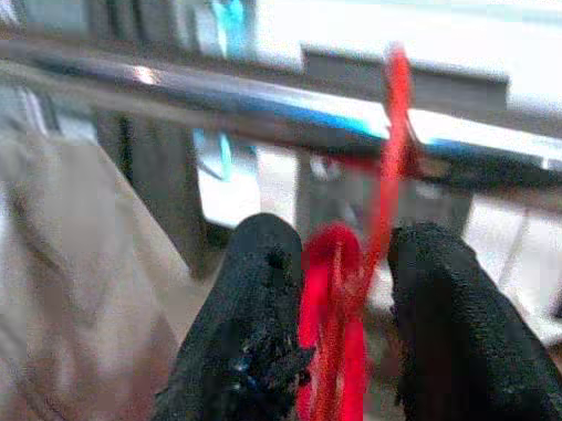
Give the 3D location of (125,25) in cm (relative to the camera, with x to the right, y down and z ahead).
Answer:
(-32.1, -38.3, 93.8)

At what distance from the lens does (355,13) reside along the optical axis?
0.456 metres

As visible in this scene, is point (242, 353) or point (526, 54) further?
point (526, 54)

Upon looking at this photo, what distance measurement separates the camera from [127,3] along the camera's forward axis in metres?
0.939

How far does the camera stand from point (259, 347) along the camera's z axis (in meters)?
0.064

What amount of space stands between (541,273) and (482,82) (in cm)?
24.8

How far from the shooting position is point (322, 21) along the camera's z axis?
478 mm

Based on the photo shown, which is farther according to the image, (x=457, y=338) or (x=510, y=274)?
(x=510, y=274)

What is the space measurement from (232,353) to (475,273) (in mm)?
41

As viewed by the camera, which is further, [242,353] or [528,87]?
[528,87]

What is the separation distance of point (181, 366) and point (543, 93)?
462mm

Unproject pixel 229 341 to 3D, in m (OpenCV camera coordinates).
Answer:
(-0.007, 0.018, 0.064)

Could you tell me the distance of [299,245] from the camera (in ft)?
0.307

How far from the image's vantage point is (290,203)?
2.280 ft

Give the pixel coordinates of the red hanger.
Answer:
(394,144)

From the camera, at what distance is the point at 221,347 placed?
0.063 m

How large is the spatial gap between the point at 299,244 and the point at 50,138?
0.211 meters

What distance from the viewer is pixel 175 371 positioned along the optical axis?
0.063 m
